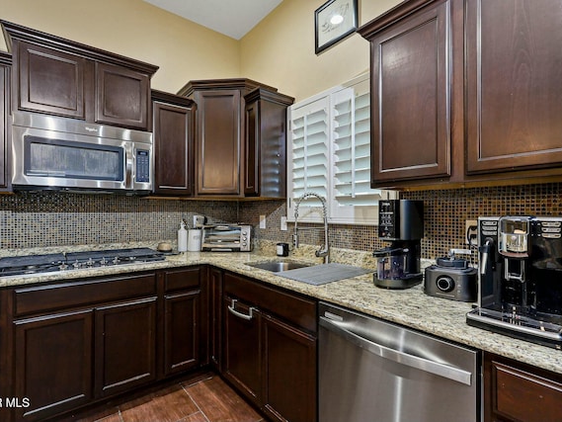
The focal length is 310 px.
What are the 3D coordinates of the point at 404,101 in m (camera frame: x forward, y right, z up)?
(1.46, 0.57, 0.51)

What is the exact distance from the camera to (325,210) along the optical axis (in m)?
2.24

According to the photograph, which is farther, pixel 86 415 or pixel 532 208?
pixel 86 415

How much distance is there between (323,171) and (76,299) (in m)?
1.78

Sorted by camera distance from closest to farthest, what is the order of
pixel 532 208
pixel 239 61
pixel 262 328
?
pixel 532 208
pixel 262 328
pixel 239 61

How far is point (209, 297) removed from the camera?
2.30 meters

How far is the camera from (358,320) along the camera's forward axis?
127cm

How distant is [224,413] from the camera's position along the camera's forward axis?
192cm

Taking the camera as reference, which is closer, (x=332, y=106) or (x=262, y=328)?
(x=262, y=328)

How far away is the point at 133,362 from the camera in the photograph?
79.3 inches

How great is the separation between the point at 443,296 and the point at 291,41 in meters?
2.34

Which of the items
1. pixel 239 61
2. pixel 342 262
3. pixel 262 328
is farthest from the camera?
pixel 239 61

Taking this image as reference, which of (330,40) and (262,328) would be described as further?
(330,40)

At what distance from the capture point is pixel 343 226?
2.21 meters

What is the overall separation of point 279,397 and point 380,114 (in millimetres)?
1574

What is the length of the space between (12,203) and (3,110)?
66 cm

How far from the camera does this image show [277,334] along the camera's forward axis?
1686 millimetres

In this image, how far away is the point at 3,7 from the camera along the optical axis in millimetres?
2145

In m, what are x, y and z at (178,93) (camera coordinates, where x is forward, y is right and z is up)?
(2.85, -0.94, 1.08)

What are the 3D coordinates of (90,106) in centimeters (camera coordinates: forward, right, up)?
(208, -129, 71)

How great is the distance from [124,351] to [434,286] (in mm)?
1863

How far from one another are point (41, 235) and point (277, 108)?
2017mm

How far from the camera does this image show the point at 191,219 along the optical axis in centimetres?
296
